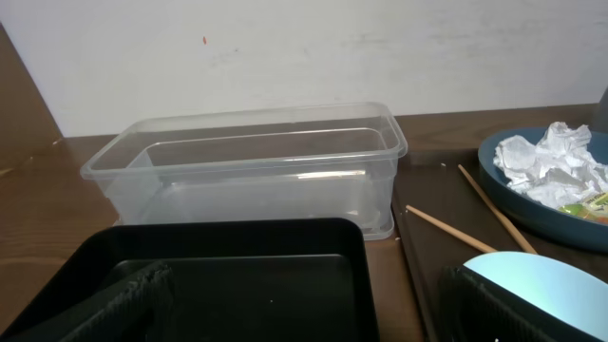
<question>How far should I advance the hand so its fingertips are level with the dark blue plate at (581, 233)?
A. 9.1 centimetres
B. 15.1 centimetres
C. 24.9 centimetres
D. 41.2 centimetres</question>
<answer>B. 15.1 centimetres</answer>
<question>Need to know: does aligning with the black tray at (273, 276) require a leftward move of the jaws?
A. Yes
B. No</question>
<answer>A. Yes</answer>
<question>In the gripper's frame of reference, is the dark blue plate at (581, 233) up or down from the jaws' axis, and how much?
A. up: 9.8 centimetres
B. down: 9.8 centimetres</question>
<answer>B. down: 9.8 centimetres</answer>
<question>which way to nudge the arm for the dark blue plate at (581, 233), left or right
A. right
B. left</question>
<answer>A. right</answer>
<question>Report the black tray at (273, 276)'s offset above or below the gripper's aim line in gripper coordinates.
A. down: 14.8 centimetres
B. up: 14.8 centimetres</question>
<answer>A. down: 14.8 centimetres</answer>
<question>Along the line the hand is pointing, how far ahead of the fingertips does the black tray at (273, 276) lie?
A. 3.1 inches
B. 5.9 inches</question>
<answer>B. 5.9 inches</answer>
